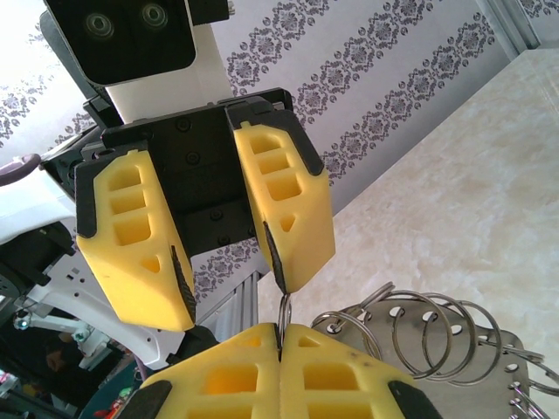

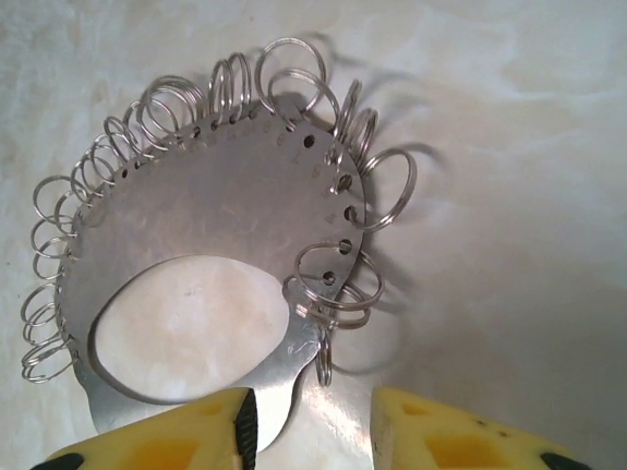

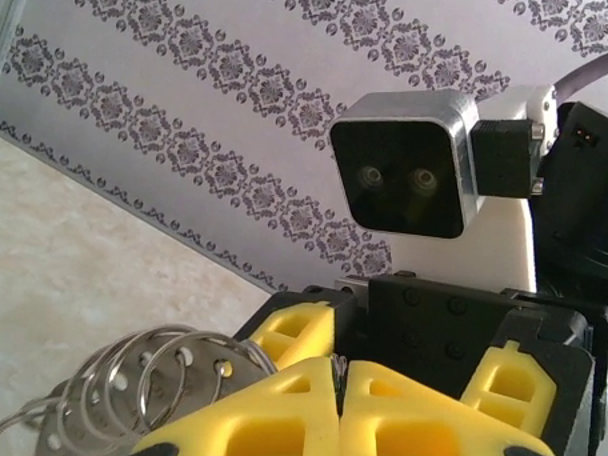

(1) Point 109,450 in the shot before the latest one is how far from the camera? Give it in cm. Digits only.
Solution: 6.5
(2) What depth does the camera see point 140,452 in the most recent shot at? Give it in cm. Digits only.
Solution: 6.6
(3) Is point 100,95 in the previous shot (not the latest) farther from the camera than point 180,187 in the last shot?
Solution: no
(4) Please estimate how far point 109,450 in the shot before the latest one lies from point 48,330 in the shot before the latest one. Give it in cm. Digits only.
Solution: 18.5
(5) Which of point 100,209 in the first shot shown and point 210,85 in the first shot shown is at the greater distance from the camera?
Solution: point 210,85 in the first shot shown
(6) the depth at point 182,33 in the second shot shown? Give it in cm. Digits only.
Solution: 18.3
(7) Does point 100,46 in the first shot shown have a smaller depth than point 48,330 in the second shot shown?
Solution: yes
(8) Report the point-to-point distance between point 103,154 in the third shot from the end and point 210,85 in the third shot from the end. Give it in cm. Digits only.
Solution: 5.4
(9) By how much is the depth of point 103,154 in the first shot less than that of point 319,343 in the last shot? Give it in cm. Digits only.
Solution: 2.7
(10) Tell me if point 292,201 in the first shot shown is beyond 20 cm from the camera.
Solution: no
